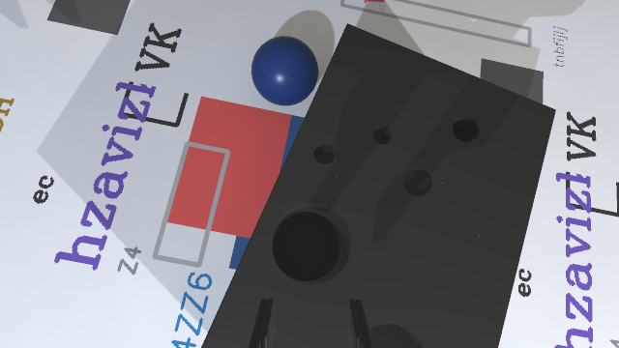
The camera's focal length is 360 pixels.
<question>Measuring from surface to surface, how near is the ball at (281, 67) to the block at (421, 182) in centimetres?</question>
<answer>0.6</answer>
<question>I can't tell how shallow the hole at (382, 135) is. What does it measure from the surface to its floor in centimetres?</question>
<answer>0.7</answer>
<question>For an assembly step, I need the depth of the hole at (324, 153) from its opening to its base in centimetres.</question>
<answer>0.6</answer>
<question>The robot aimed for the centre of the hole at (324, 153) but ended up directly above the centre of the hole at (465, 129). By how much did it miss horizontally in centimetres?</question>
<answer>7.0</answer>
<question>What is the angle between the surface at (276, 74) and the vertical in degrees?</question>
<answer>52</answer>
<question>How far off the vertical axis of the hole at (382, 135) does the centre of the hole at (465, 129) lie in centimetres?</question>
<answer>4.1</answer>
